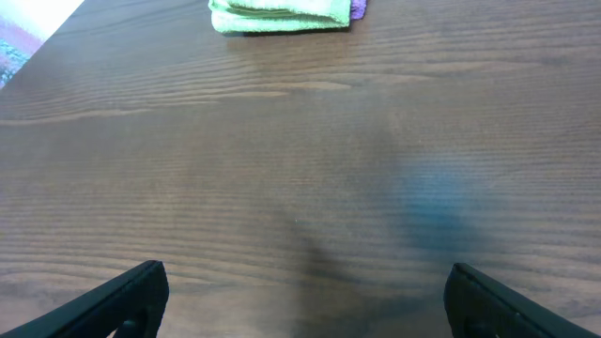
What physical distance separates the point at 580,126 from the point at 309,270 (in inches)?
8.44

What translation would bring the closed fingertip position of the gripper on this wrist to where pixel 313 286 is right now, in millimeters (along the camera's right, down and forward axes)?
(7, 40, 96)

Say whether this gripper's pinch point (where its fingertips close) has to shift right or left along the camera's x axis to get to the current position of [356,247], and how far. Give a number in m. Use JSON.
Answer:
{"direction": "right", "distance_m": 0.036}

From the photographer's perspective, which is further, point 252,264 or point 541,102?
point 541,102

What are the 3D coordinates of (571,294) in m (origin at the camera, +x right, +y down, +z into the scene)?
(0.142, 0.066, 0.160)

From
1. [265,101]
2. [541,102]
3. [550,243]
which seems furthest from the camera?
[265,101]

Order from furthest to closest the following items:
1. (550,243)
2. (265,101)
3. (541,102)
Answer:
1. (265,101)
2. (541,102)
3. (550,243)

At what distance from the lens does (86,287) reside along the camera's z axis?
0.228 m

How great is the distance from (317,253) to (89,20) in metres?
0.592

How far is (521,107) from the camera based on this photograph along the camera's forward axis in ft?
0.759

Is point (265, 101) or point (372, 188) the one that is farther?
point (265, 101)

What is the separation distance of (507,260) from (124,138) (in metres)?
0.349

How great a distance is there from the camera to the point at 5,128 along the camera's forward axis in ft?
1.263

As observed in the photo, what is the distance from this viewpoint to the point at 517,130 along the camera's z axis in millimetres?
221

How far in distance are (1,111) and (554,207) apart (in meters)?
0.617

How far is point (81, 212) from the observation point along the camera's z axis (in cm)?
27.2

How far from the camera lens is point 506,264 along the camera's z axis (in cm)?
17.4

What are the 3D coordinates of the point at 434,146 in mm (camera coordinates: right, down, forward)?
(99, -17, 229)

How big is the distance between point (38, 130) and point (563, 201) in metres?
0.517

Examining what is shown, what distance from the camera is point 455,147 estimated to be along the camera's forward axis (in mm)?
224

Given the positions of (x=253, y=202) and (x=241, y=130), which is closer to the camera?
(x=253, y=202)

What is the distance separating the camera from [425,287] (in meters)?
0.177

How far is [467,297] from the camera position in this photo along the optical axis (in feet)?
0.272

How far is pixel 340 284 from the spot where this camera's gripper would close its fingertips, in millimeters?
103

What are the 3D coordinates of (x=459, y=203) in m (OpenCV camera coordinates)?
(0.103, 0.022, 0.200)

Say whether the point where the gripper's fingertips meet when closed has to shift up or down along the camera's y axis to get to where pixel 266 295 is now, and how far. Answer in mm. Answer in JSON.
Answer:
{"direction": "down", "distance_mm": 47}

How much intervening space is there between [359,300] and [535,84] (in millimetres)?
220
